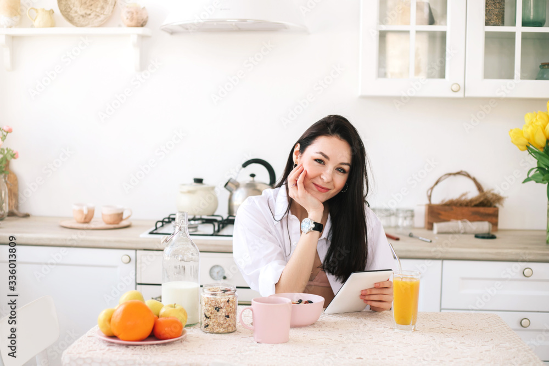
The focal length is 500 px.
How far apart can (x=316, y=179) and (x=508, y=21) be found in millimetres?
1441

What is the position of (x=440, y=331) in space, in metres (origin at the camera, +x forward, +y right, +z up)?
(1.16, 0.39, -0.35)

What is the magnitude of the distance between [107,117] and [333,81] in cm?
126

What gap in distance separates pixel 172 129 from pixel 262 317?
188 cm

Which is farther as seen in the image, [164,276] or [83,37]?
[83,37]

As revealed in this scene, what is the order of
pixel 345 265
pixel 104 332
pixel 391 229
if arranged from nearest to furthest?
1. pixel 104 332
2. pixel 345 265
3. pixel 391 229

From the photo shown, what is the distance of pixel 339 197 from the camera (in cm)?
173

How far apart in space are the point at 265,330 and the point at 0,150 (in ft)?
7.05

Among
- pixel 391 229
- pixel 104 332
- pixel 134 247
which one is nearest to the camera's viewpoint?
pixel 104 332

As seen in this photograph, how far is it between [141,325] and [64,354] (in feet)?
0.49

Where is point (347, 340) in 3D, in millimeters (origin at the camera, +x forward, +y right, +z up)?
(1080, 158, -343)

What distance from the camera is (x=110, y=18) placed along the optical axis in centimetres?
272

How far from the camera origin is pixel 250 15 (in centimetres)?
206

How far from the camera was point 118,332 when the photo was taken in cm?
100

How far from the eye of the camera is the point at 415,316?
3.83ft

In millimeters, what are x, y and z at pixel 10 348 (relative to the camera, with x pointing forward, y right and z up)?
(1108, -589, -370)

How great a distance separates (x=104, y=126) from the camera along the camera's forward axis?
9.07 feet

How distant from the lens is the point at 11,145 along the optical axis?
2787 mm

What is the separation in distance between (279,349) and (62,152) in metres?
2.19

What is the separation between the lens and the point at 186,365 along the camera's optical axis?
935 mm

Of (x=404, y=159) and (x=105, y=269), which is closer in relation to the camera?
(x=105, y=269)

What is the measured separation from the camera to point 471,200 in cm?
258

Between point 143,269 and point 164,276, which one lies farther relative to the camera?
point 143,269
